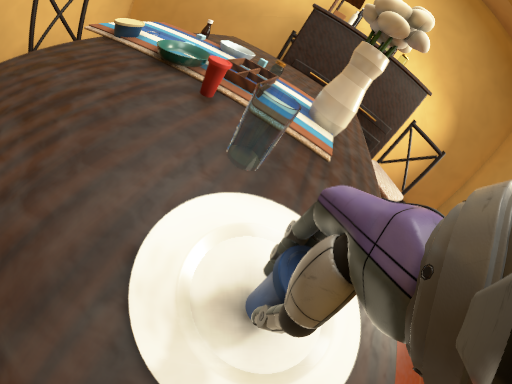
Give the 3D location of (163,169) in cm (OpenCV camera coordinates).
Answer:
(-11.7, -2.8, 26.6)

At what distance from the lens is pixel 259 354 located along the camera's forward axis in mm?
166

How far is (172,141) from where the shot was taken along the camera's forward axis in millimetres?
307

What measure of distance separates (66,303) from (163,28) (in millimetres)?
996

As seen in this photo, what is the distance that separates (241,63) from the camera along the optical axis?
69.7 centimetres

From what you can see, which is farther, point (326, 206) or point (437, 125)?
point (437, 125)

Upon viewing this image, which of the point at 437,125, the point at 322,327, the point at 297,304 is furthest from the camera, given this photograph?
the point at 437,125

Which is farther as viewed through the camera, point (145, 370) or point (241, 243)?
point (241, 243)

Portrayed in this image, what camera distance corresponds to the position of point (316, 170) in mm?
453

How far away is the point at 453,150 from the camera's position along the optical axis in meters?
2.083

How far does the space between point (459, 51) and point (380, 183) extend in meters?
2.070

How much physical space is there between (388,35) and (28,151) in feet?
2.457

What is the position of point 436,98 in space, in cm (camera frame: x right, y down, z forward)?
(212.3, -110.0, 186.8)

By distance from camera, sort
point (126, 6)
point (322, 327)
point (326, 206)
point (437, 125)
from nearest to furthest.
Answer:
point (326, 206), point (322, 327), point (437, 125), point (126, 6)

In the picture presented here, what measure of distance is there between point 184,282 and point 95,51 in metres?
0.600

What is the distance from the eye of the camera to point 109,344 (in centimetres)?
12.0

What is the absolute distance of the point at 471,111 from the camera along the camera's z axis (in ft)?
5.646

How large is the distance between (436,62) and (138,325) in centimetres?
304.3

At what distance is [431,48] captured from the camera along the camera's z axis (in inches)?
62.21

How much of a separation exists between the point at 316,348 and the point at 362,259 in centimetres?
19.0

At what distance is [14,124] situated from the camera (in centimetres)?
17.3

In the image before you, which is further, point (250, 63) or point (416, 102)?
point (416, 102)

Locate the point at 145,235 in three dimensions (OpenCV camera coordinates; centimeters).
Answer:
(-10.9, 4.3, 20.0)
